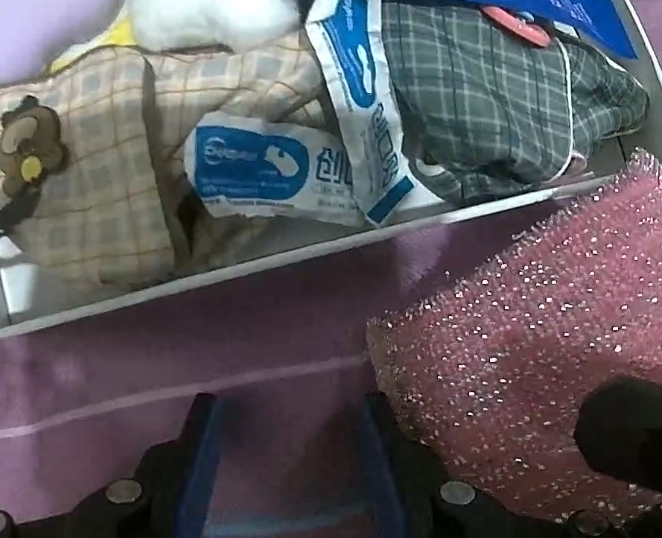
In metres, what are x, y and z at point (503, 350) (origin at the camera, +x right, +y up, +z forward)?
(0.040, -0.018, 0.101)

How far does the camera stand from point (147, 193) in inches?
3.96

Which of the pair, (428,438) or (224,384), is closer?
(428,438)

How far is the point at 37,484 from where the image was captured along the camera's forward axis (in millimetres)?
108

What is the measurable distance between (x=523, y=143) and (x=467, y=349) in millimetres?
60

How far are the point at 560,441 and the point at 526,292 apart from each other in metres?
0.036

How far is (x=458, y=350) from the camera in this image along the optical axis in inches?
4.11

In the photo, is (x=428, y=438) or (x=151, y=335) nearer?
(x=428, y=438)

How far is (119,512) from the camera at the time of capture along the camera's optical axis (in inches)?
2.56

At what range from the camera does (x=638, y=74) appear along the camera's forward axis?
5.70 inches

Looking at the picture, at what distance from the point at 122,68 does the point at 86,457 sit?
110 millimetres

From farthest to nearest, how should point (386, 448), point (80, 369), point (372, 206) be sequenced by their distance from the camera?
1. point (372, 206)
2. point (80, 369)
3. point (386, 448)

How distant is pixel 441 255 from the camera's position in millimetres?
137

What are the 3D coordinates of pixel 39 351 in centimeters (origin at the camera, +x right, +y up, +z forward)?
(-8.9, -2.5, 11.9)

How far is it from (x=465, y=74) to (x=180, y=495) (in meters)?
0.123

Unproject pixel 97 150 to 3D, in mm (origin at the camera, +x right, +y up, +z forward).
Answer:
(-57, 30, 101)

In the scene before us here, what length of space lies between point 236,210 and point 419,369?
0.058 meters

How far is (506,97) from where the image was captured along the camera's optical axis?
118 mm

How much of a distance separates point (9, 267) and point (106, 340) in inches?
1.79

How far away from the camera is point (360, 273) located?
13.5cm

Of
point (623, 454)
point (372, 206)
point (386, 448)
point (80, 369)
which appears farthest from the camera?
point (372, 206)

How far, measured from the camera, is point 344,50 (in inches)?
4.37

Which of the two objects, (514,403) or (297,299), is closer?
(514,403)
